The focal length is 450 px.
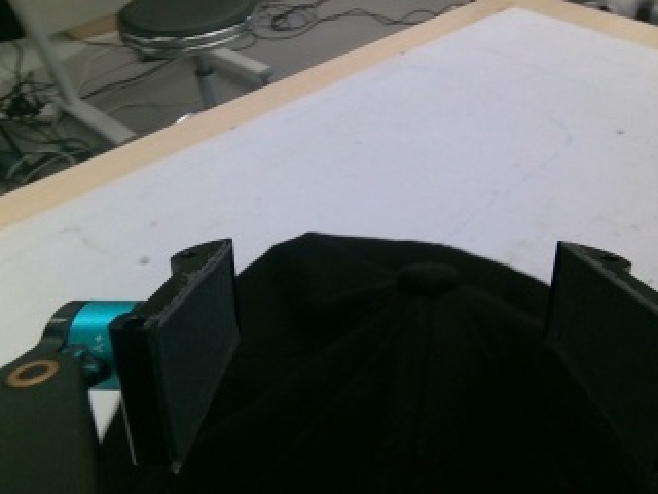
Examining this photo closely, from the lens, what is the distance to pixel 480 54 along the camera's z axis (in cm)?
44.4

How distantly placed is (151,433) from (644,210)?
32.1 centimetres

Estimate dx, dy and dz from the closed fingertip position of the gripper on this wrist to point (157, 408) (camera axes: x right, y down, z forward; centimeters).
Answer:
(-4.2, 1.8, -4.1)

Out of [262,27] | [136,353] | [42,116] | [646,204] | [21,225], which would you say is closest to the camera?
[136,353]

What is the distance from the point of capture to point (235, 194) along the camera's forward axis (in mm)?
318

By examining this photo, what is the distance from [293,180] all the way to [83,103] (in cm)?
156.7

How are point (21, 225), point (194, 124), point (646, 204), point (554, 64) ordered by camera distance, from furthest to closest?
point (554, 64), point (194, 124), point (21, 225), point (646, 204)

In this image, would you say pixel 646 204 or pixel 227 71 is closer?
pixel 646 204

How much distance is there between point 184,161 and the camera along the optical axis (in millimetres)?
349

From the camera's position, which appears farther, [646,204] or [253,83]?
[253,83]

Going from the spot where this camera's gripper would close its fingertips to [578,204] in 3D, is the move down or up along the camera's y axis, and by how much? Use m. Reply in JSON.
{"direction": "up", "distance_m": 0.036}

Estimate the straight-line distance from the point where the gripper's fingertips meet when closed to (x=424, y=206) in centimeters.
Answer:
19.4

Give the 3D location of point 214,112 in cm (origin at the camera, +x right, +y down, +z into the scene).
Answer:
(-10.2, -12.1, 40.4)

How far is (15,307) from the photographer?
26.3 cm

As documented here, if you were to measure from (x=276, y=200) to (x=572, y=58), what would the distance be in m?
0.341

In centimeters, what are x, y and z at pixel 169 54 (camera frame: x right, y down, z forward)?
(-33.7, -40.9, 96.0)

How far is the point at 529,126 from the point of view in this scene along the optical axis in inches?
13.94

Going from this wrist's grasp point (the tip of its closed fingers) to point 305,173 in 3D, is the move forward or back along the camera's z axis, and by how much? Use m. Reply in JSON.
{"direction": "forward", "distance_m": 0.216}

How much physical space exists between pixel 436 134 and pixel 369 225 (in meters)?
0.116

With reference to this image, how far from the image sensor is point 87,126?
1549 mm

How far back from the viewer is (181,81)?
180.4 centimetres

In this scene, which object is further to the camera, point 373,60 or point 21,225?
point 373,60

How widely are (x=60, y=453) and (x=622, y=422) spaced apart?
0.283ft

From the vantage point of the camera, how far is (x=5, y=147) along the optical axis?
1340 mm

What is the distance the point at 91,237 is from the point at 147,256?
0.045 meters

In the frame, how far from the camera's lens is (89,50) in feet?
6.697

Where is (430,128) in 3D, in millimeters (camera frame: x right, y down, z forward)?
(83, -96, 359)
